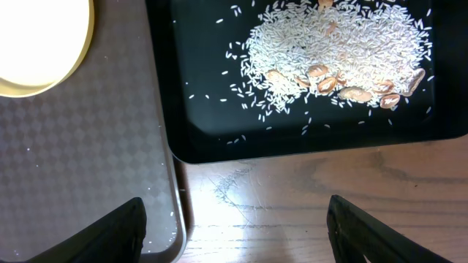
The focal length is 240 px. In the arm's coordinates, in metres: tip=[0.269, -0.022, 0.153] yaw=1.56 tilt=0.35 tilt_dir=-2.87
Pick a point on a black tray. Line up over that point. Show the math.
Black tray: at (207, 123)
Where the gripper would land: (247, 152)
Gap right in the picture ≈ -0.044 m
Gap up in the picture ≈ 0.029 m
Picture right, in the arm's axes = (cos(yaw), sin(yaw)) = (cos(1.56), sin(1.56)) = (0.011, 1.000)
Picture up, in the arm's axes = (-sin(yaw), cos(yaw)) = (-1.000, 0.011)
Move = gap right · picture right + gap up · picture up = -0.044 · (0.011, 1.000) + 0.029 · (-1.000, 0.011) = (-0.029, -0.044) m
Goal = tip + move = (0.269, -0.022) + (-0.029, -0.044) = (0.240, -0.066) m
Distance to move = √((-0.029)² + (-0.044)²) = 0.053 m
Lined up before the move (within 0.02 m)? 0.053 ≥ 0.02, so no
